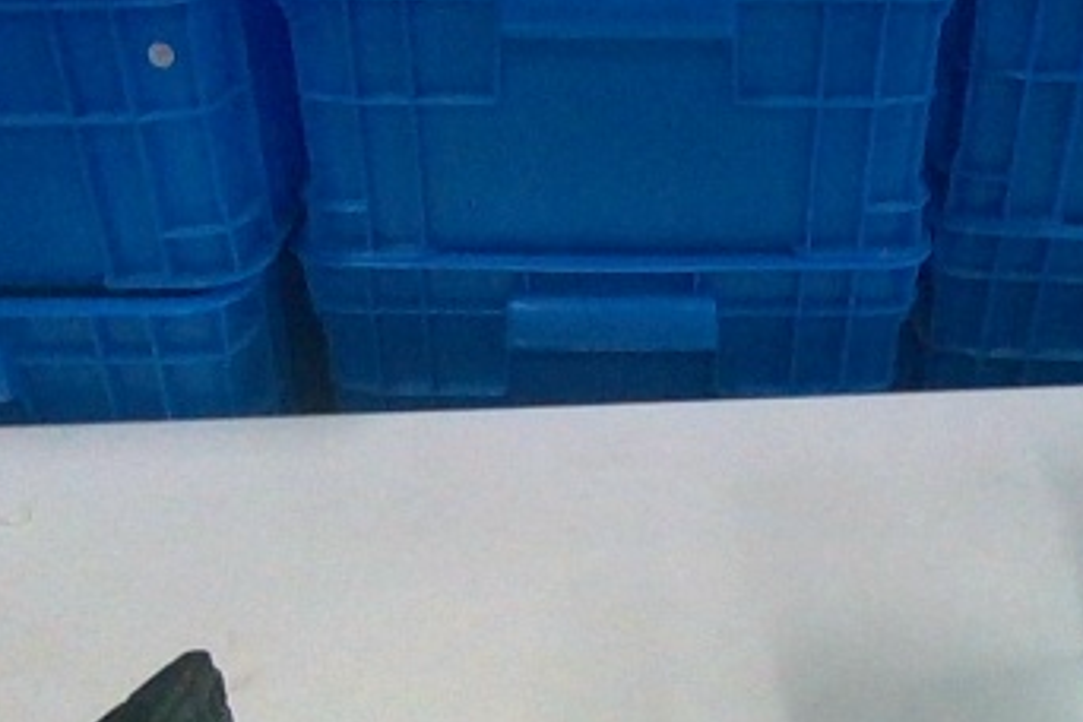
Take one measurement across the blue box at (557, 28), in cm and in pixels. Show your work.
True size ~ 28.9 cm
Opposite edges: (294, 32), (943, 24)
Size in the image = sqrt((943 - 294)**2 + (32 - 24)**2) = 649 px
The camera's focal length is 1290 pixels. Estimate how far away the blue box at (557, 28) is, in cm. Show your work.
Depth = focal length * true size / size in the image = 1290 * 28.9 / 649 = 57.4 cm
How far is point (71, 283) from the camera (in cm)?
57.3
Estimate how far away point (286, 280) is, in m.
0.62
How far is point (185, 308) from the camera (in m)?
0.57
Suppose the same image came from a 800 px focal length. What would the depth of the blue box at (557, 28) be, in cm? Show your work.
Depth = focal length * true size / size in the image = 800 * 28.9 / 649 = 35.6 cm
